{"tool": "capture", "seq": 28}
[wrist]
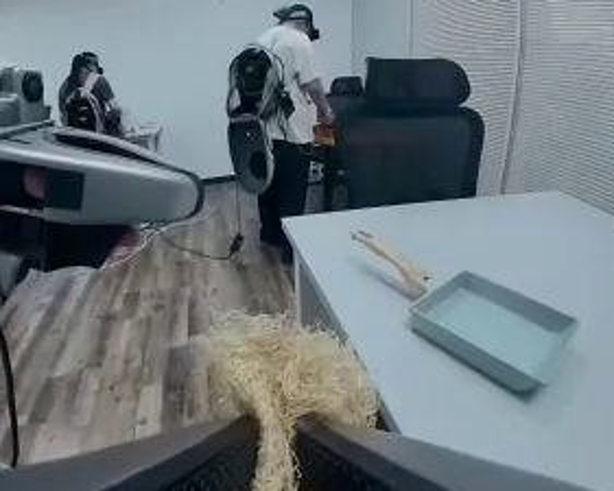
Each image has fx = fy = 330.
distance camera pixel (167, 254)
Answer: 207.5 centimetres
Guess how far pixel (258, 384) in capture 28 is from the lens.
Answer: 11.2 centimetres
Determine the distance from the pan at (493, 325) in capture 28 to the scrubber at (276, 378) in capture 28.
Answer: 39.3 centimetres
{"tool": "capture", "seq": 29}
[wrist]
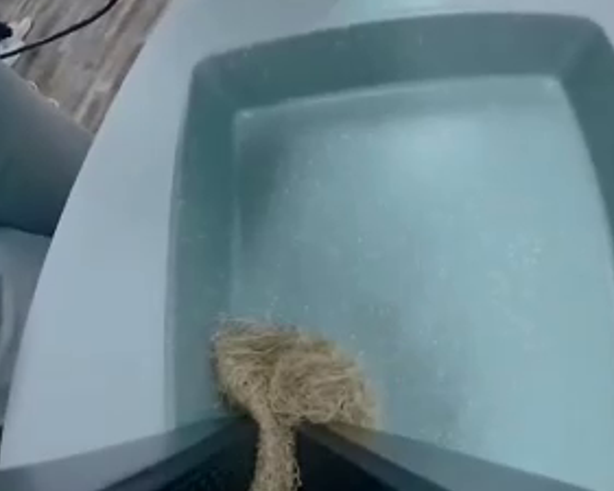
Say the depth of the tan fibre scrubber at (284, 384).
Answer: 11.1 centimetres
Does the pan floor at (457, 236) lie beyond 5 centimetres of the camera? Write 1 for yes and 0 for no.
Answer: 1
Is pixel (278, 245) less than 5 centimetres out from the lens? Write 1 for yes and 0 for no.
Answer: 0
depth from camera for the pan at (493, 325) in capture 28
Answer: 40.4 centimetres
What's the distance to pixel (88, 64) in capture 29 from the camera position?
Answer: 121.9 centimetres
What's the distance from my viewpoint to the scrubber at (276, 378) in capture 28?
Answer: 11.4 centimetres
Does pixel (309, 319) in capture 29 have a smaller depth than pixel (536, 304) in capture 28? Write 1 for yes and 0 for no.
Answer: 1
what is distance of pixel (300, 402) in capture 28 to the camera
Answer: 10.9 centimetres
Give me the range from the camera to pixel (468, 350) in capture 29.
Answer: 9.9 centimetres
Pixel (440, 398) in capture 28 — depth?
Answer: 30.8 centimetres
